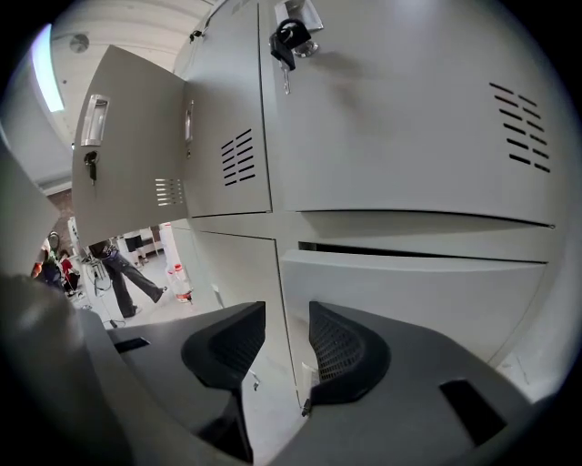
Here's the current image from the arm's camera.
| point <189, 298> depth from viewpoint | 1143 millimeters |
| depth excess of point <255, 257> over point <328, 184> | 92 millimeters |
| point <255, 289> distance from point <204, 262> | 198 millimeters |
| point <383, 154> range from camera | 66 millimeters |
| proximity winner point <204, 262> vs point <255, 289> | point <255, 289> |
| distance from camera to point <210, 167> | 198 millimeters |
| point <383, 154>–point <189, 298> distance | 1676 millimeters |
